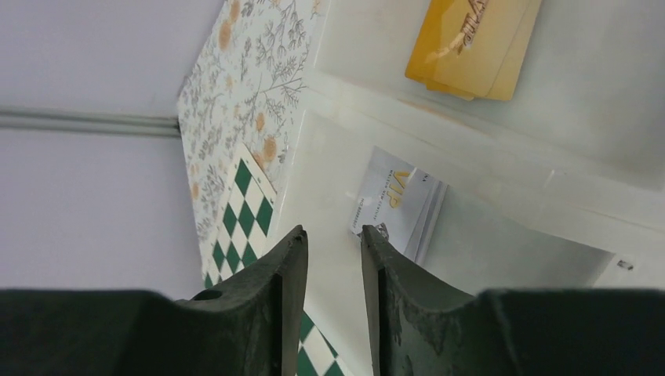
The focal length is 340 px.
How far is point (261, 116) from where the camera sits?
1.281 feet

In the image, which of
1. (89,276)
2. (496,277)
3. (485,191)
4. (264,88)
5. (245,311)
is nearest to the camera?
(245,311)

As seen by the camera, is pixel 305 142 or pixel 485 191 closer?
pixel 485 191

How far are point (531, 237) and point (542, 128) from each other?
0.06 m

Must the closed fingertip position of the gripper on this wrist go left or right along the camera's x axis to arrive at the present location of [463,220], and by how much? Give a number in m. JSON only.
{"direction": "right", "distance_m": 0.076}

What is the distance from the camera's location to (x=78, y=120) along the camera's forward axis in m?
0.60

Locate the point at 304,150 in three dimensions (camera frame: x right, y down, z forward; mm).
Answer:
(-18, -24, 199)

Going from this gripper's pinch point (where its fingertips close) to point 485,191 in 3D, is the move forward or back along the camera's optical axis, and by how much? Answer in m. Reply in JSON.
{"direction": "back", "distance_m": 0.035}

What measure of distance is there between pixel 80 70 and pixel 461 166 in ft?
1.99

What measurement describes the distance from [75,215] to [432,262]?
1.980 feet

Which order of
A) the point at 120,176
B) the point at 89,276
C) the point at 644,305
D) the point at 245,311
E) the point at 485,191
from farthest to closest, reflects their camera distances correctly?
the point at 120,176 → the point at 89,276 → the point at 485,191 → the point at 245,311 → the point at 644,305

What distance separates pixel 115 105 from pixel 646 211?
2.368 feet

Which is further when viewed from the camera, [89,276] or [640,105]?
[89,276]

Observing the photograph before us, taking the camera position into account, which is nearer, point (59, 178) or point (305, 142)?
point (305, 142)

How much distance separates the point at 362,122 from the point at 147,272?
23.02 inches

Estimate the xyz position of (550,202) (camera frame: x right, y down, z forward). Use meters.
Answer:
(0.064, 0.003, 0.100)

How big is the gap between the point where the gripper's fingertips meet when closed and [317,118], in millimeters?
74

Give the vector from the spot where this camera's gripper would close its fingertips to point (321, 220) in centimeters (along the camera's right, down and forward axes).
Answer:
(-0.9, 0.1, 7.9)

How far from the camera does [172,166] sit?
68.9cm

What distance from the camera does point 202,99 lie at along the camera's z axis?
534mm

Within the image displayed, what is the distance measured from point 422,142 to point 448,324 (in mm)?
97

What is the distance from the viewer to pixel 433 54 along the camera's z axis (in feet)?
0.67

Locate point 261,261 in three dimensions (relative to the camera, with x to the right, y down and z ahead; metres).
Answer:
(-0.022, 0.021, 0.102)

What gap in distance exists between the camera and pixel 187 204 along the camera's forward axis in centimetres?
68.0

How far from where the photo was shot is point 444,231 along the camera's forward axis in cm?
20.7

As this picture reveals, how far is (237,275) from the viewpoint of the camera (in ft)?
0.30

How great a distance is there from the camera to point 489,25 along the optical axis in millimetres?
177
